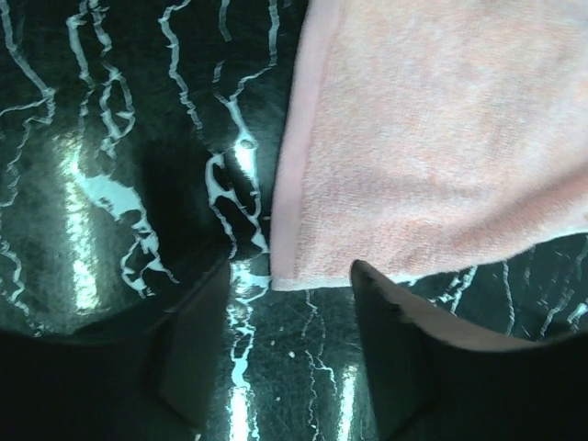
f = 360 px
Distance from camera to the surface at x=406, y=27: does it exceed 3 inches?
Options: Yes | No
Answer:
Yes
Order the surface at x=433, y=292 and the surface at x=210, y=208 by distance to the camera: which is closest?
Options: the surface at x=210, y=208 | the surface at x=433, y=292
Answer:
the surface at x=210, y=208
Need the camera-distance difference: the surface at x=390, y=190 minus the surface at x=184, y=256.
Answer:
1.1 inches
